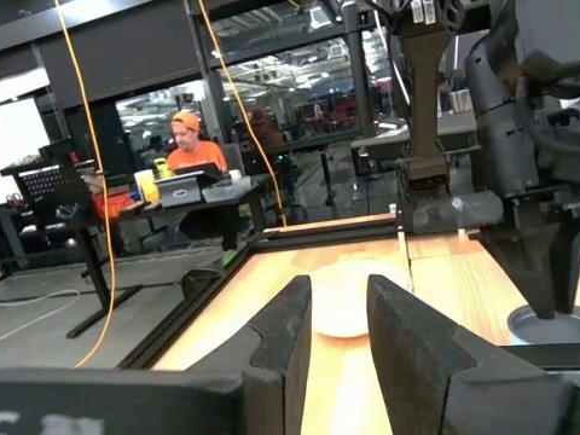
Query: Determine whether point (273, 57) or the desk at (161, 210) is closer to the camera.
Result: The desk at (161, 210).
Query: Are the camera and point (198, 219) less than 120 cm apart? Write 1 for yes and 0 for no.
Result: 0
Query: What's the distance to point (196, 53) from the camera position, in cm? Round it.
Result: 329 cm.
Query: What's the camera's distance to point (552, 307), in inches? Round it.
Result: 11 in.
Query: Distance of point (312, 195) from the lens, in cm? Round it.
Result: 359 cm.
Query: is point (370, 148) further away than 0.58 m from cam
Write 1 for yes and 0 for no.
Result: 1
